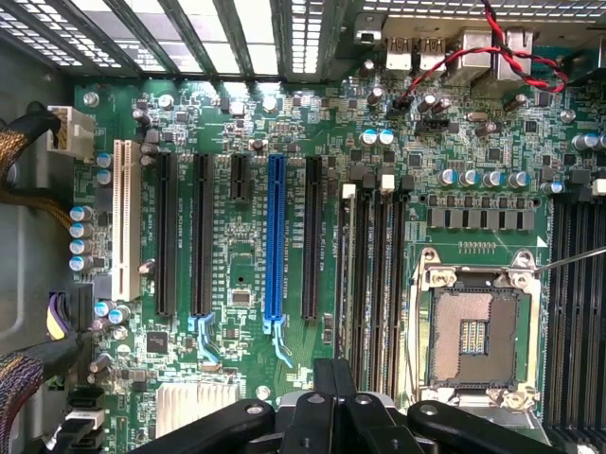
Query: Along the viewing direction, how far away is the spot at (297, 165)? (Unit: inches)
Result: approx. 8.4 inches
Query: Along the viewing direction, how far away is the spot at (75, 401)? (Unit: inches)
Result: approx. 8.2 inches
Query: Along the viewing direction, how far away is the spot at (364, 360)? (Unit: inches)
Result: approx. 8.5 inches
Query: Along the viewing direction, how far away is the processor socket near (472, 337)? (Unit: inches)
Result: approx. 8.5 inches
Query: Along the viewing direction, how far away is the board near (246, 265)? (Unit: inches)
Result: approx. 8.4 inches
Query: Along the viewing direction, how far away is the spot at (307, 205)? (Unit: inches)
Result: approx. 8.0 inches
